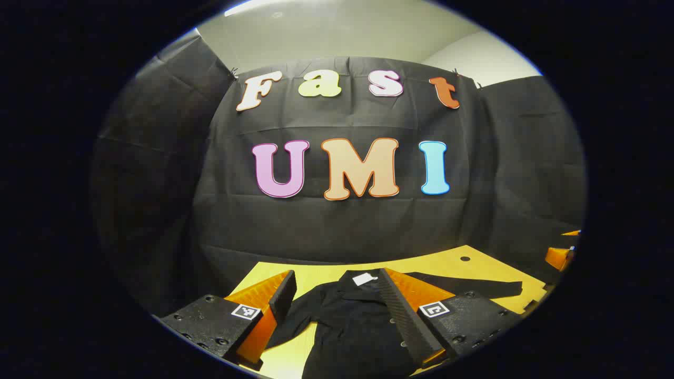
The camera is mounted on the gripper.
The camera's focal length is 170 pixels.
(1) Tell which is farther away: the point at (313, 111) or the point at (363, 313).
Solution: the point at (313, 111)
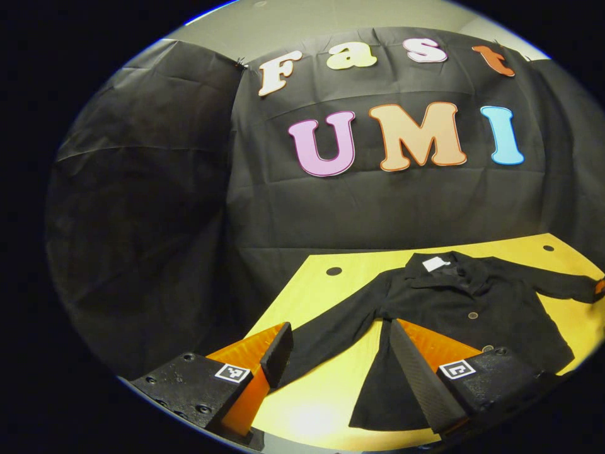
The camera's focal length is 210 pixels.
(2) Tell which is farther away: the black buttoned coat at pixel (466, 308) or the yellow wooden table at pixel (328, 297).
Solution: the yellow wooden table
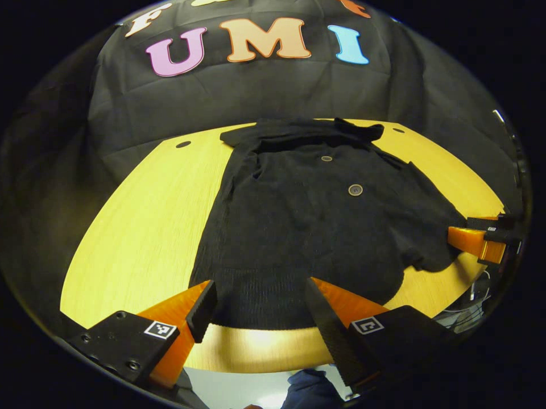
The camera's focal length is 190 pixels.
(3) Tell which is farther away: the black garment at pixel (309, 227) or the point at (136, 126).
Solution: the point at (136, 126)
